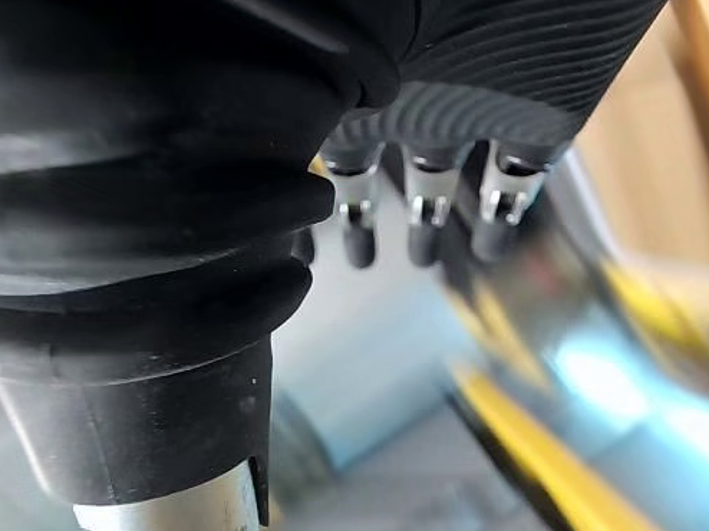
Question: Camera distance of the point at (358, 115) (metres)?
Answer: Approx. 0.082 m

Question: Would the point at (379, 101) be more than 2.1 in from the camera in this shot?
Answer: Yes

